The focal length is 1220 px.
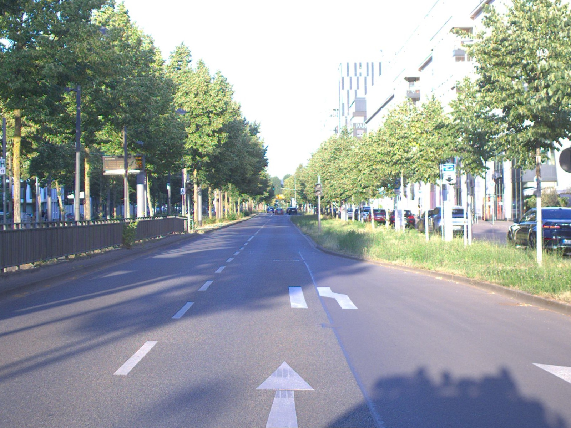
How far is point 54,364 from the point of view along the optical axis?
12180 mm

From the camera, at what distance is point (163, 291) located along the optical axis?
2312 centimetres

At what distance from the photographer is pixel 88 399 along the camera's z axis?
9.99 m

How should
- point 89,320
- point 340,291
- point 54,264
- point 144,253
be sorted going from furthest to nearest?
point 144,253
point 54,264
point 340,291
point 89,320

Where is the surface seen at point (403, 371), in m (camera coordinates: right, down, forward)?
(1.16, 1.54, 12.04)

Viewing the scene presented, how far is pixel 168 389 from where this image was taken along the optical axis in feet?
35.0

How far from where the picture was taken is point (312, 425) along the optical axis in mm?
9001

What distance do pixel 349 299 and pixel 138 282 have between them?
17.8ft

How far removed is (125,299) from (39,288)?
211 cm

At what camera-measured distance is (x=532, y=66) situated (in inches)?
1069

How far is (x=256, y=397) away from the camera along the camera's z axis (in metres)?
10.2

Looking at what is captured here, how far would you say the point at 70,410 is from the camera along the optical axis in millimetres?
9412

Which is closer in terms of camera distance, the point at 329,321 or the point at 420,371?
the point at 420,371

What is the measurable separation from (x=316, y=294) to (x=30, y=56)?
8623mm

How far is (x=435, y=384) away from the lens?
11138mm

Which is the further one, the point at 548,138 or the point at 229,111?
the point at 229,111

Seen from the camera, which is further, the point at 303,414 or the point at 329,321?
the point at 329,321

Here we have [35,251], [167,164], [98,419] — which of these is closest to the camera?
[98,419]

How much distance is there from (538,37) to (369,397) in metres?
17.9

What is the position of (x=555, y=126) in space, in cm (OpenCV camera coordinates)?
(589, -189, 2668)

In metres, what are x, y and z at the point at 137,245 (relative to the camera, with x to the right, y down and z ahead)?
(-4.98, 1.05, 41.20)

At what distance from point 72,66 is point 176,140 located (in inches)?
1111

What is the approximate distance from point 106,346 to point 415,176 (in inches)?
1776
